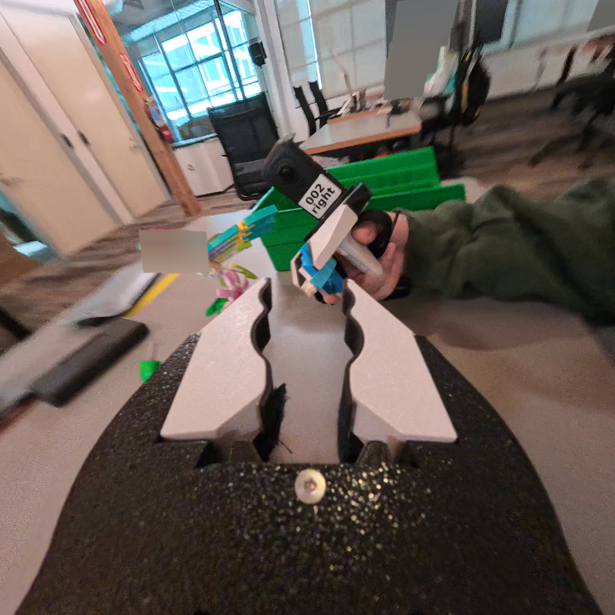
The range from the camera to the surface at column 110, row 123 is 384.3cm.
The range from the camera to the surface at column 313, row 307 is 34.6cm.
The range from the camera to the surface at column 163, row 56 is 460.0cm.
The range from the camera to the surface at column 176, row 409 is 6.8cm.
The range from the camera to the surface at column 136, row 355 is 34.5cm.
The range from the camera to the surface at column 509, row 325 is 25.9cm.
